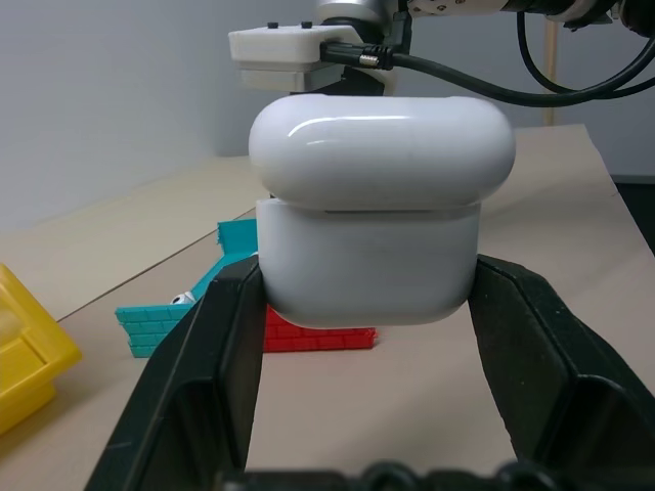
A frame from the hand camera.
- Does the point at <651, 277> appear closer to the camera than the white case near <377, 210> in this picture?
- No
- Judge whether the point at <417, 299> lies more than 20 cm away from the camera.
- No
